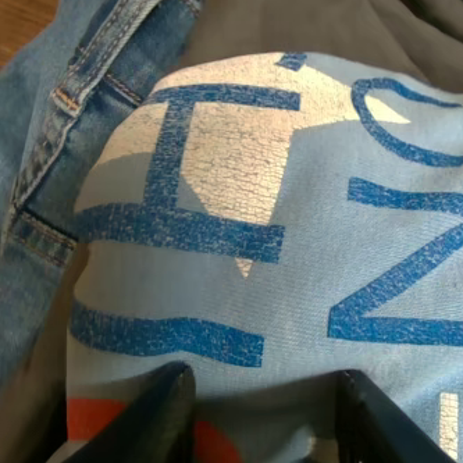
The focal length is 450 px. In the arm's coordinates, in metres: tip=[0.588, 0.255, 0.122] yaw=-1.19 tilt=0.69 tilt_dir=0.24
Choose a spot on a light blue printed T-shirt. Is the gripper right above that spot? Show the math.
Light blue printed T-shirt: pixel (406, 214)
Going straight down, the gripper lands at: (264, 387)
Offset right in the picture ≈ 0.032 m
Offset up in the picture ≈ 0.038 m
Picture right, in the arm's axes = (cos(yaw), sin(yaw)) = (cos(-1.19), sin(-1.19)) = (0.372, -0.928)
Picture up, in the arm's axes = (-sin(yaw), cos(yaw)) = (0.928, 0.372)
Move = offset right × picture right + offset up × picture up = 0.032 × (0.372, -0.928) + 0.038 × (0.928, 0.372) = (0.047, -0.016) m
Goal = tip + move = (0.588, 0.255) + (0.047, -0.016) = (0.635, 0.239) m
Distance to move = √(0.047² + (-0.016)²) = 0.050 m
Lined up (within 0.02 m)? 0.050 ≥ 0.02, so no
